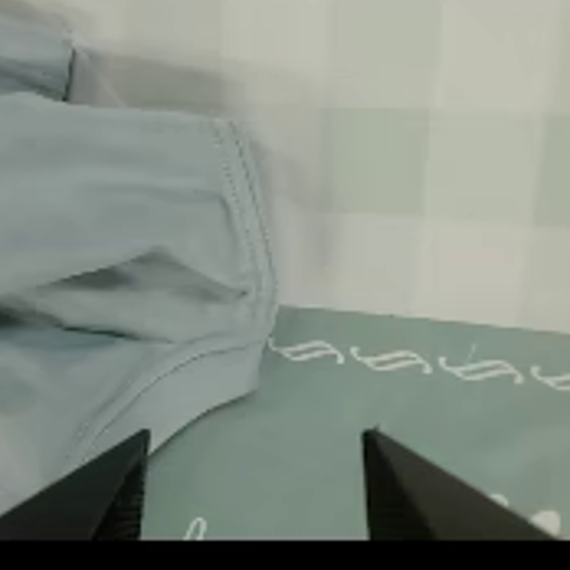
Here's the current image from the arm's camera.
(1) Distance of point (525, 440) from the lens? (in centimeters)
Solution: 31.8 centimeters
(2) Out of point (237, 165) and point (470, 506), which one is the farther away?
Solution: Point (237, 165)
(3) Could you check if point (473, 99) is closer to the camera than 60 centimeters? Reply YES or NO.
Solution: YES
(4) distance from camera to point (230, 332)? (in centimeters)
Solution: 32.9 centimeters
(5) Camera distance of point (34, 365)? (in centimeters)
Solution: 35.0 centimeters
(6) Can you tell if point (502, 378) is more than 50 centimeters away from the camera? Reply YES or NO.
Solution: NO
